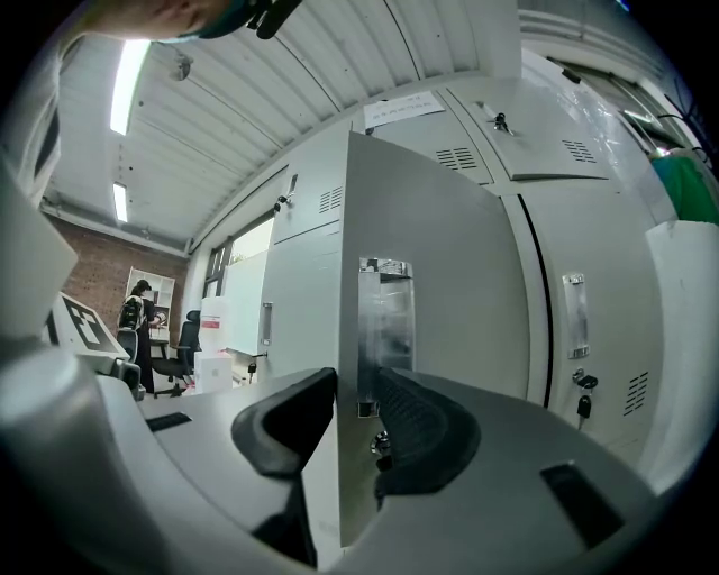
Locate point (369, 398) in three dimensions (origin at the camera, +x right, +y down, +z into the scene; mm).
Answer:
(8, 79, 104)

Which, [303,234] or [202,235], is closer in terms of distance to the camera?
[303,234]

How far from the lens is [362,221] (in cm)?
12.6

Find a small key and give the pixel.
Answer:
(583,386)

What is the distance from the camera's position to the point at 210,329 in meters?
1.16

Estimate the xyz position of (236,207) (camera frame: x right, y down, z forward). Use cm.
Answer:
(-169.8, -107.1, 197.5)

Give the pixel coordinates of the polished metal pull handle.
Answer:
(387,310)

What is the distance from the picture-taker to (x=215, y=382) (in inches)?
41.05

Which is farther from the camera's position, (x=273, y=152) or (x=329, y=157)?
(x=273, y=152)

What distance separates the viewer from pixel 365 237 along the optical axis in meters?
0.12

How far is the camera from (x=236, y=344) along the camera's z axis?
191.1 cm

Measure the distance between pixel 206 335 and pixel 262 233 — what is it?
1.48 metres

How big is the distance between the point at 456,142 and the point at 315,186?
1.222 ft

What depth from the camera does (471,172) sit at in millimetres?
238

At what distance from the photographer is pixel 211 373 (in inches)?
40.92

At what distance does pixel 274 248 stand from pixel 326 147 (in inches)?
14.80

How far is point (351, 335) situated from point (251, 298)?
2.19 meters

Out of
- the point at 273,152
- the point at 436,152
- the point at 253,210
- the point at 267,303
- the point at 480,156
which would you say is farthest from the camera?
the point at 253,210

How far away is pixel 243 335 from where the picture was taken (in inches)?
72.89
